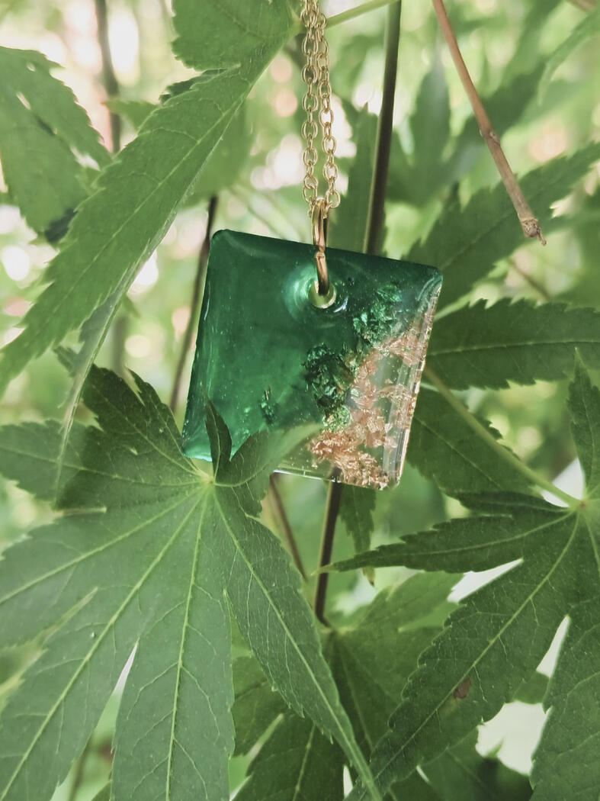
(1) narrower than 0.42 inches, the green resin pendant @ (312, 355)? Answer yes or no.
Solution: No.
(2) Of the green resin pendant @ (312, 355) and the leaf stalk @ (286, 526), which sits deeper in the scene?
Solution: The leaf stalk, it's more distant.
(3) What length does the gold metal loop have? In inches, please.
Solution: Best guess, 0.4 inches.
